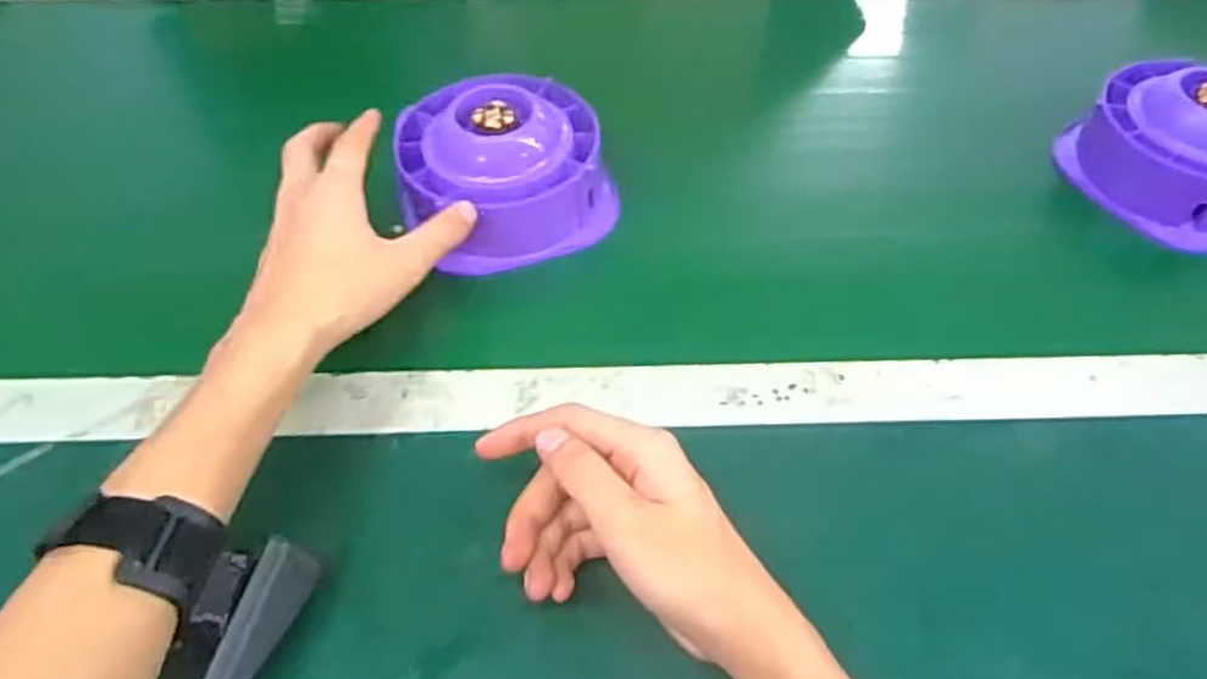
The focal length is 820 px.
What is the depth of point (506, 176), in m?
0.491
